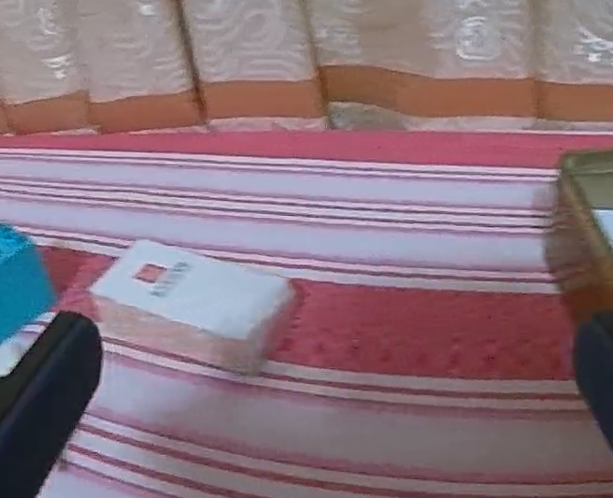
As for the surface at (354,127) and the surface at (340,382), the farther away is the surface at (354,127).
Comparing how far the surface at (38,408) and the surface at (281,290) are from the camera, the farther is the surface at (281,290).
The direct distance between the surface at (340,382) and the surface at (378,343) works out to 0.027 m.
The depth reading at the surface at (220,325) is 0.216 m.
